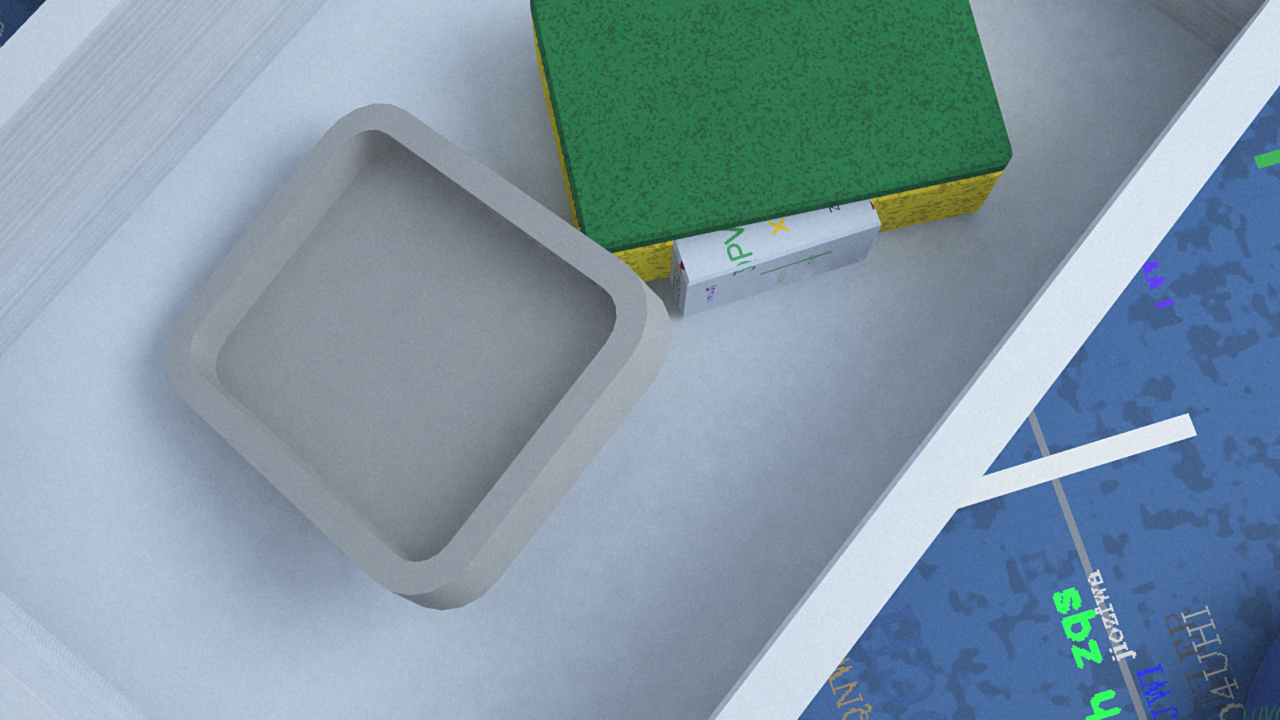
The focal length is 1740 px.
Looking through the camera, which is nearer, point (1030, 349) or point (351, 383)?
point (1030, 349)

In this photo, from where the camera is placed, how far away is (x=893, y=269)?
1.330 ft

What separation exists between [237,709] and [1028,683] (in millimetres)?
175

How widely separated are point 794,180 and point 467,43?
0.095 meters

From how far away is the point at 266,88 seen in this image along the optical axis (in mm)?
415

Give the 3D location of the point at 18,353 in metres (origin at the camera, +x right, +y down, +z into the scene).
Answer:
(-0.143, -0.001, 0.399)

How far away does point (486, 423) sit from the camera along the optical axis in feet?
1.173

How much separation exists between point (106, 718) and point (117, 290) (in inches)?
4.21

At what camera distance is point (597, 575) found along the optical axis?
15.28 inches

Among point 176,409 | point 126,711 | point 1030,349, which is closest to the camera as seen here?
point 1030,349

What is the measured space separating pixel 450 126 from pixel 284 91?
41mm

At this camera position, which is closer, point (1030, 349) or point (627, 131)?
point (1030, 349)

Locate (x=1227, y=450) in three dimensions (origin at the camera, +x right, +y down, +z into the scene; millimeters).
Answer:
(135, 21, 399)

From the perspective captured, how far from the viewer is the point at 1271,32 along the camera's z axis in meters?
0.342

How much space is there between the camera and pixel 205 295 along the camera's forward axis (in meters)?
0.389

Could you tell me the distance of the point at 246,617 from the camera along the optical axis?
38.5 cm

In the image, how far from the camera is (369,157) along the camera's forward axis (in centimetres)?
39.6

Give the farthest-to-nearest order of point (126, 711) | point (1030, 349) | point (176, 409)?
point (176, 409) → point (126, 711) → point (1030, 349)

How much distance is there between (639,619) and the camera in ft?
1.266

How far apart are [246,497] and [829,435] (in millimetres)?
133

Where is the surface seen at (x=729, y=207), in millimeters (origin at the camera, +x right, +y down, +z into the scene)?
(19, -33, 372)

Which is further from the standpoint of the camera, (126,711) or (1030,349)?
(126,711)

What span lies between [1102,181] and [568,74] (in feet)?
0.429
